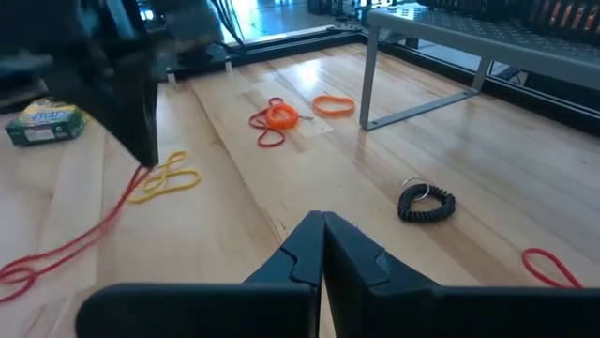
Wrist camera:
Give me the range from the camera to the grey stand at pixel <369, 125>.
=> Roughly 39.0 centimetres
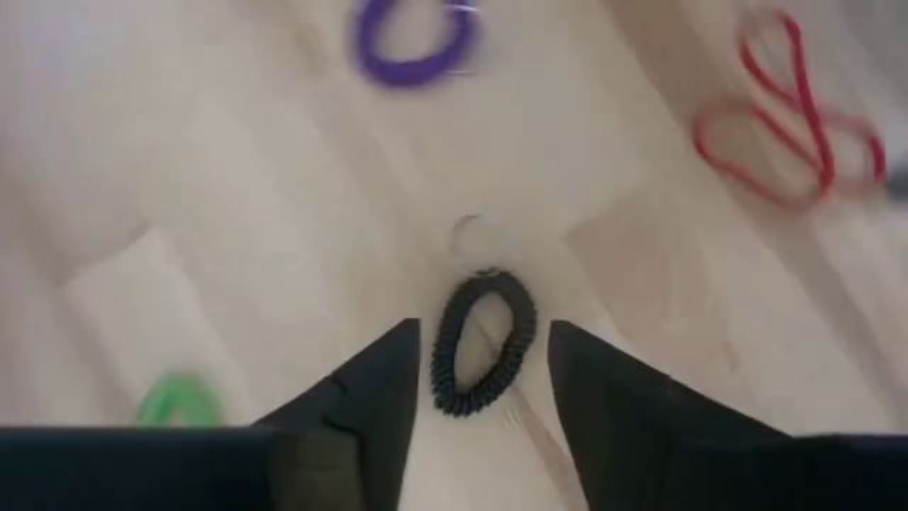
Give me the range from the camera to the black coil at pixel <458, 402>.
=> Roughly 18.3 centimetres
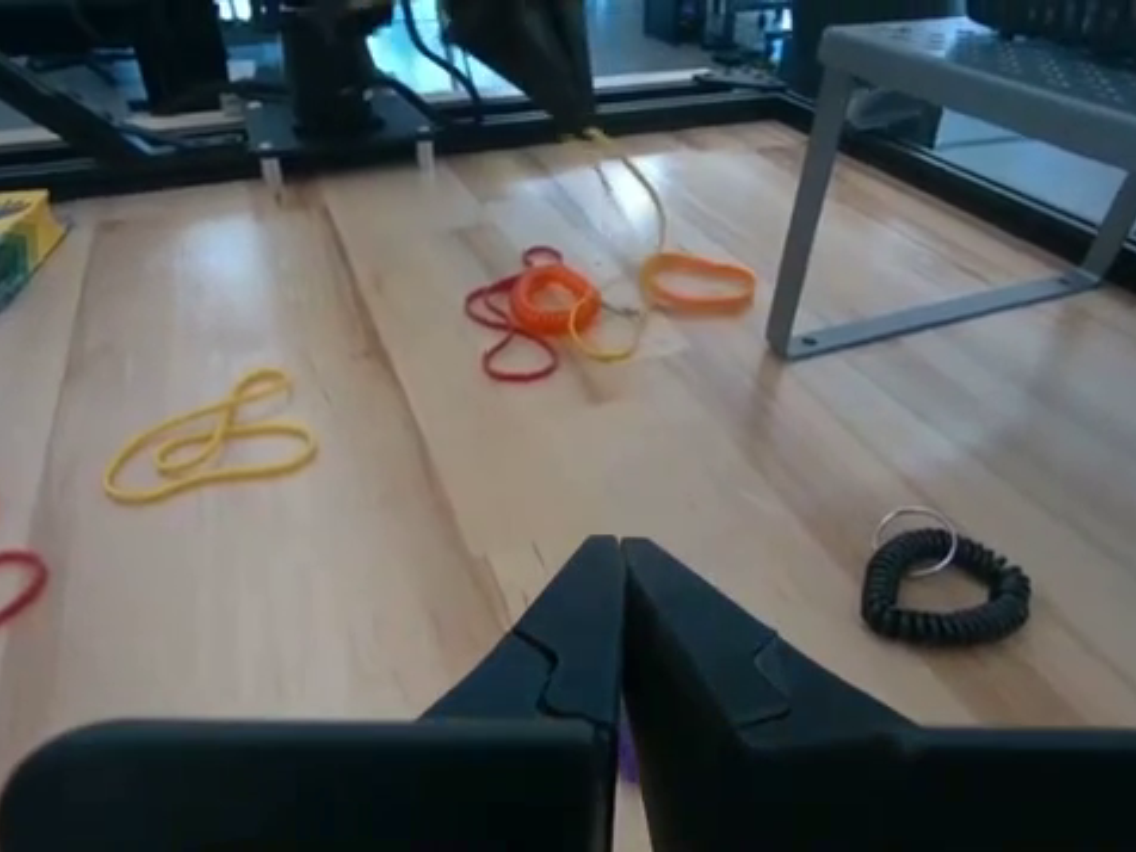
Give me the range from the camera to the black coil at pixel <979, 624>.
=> Roughly 22.5 centimetres
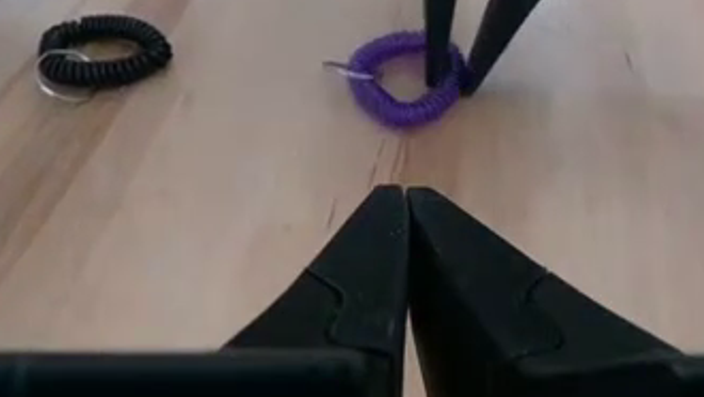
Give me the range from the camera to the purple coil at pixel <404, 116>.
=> Roughly 26.3 centimetres
